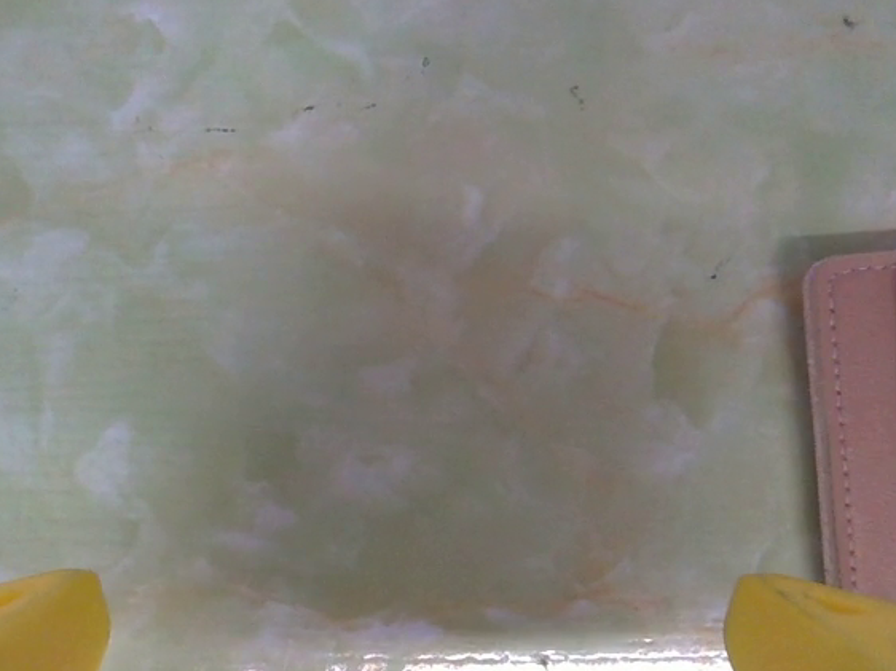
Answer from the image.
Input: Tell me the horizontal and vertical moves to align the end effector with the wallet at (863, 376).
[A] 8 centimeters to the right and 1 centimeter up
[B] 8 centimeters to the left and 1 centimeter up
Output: A
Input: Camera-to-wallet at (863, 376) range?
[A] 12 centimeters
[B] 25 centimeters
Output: A
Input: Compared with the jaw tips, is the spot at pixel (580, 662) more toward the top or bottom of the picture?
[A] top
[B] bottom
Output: B
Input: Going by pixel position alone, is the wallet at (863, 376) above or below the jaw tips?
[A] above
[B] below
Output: A
